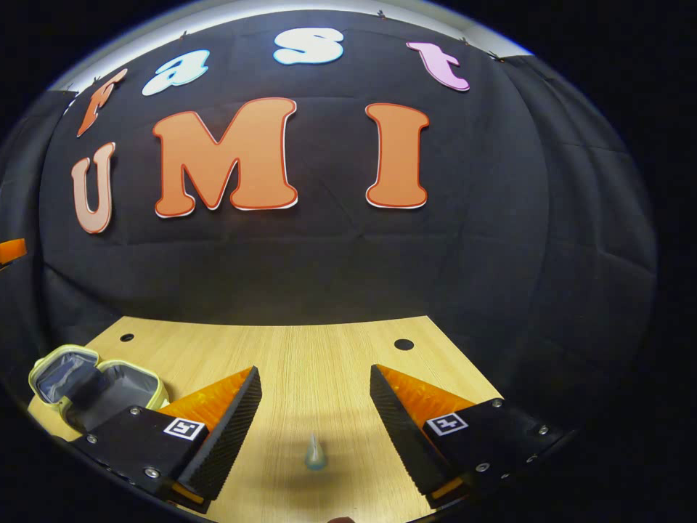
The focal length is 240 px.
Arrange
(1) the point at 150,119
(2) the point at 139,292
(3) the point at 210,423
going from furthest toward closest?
(2) the point at 139,292 > (1) the point at 150,119 > (3) the point at 210,423

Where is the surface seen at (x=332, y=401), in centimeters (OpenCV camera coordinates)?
(-1.7, 29.5, 36.1)

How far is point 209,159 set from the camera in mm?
394

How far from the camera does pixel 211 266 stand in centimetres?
49.6

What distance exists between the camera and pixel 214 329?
557 millimetres

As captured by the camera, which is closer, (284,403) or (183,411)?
(183,411)

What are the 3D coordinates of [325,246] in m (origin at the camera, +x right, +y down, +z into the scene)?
(-0.052, -0.039, 0.530)

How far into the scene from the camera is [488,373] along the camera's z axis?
60.7 cm

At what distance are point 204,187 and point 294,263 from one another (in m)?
0.292

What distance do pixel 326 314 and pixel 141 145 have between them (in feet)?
2.360

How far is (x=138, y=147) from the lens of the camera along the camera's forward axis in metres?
0.326

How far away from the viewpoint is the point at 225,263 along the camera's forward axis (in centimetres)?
50.0

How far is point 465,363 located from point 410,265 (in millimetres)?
316

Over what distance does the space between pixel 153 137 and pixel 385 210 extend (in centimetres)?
61.1

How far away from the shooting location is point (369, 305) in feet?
2.035

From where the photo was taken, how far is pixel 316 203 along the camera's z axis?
0.486 meters

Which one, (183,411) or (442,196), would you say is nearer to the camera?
(183,411)
